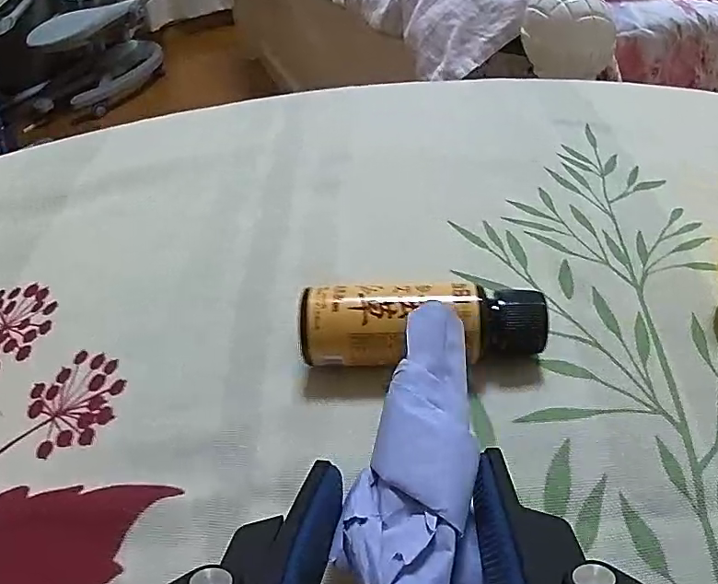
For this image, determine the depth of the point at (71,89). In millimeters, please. Approximately 1998mm
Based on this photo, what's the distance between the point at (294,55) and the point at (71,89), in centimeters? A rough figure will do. Approximately 116cm
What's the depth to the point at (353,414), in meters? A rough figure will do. Approximately 0.16m
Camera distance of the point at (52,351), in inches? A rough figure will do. Approximately 7in
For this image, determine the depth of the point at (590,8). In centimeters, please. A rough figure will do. Approximately 43cm
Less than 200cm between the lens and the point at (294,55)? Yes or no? Yes
